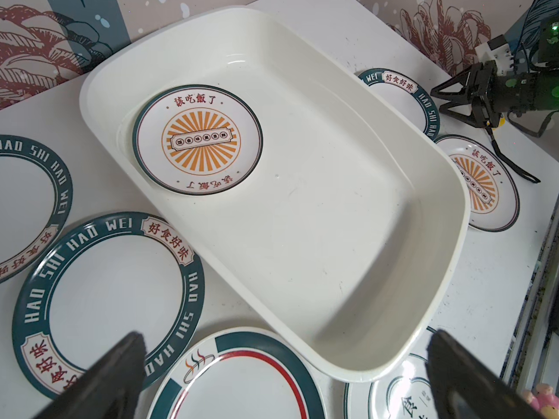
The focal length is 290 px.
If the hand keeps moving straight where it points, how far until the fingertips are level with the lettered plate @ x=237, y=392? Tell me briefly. 4.5 inches more.
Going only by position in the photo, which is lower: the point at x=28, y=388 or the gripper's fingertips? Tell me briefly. In the photo, the point at x=28, y=388 appears lower than the gripper's fingertips.
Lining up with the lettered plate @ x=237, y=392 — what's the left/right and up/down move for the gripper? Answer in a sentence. It needs 2.0 inches left and 9.4 inches down.
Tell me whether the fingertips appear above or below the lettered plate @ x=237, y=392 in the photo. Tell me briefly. The fingertips appear above the lettered plate @ x=237, y=392 in the photo.
